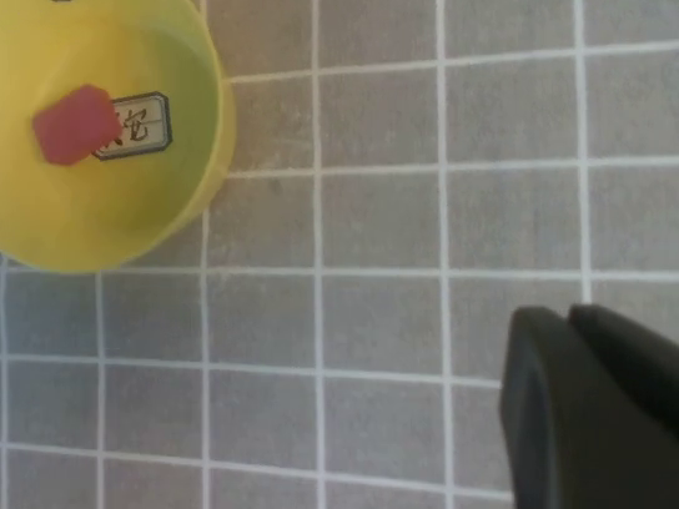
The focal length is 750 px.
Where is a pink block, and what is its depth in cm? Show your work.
Location: (81, 122)
Edge pixels: (41, 146), (112, 105)
Size in pixels = √((112 - 41)² + (146 - 105)²) = 82 px
Physical size ≈ 3.5 cm
Depth = focal length · physical size / size in pixels = 750 · 3.5 / 82 = 32.0 cm
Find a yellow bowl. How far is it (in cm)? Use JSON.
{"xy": [81, 16], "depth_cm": 31.9}
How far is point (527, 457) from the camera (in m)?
0.107
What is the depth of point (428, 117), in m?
0.284
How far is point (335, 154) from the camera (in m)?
0.295
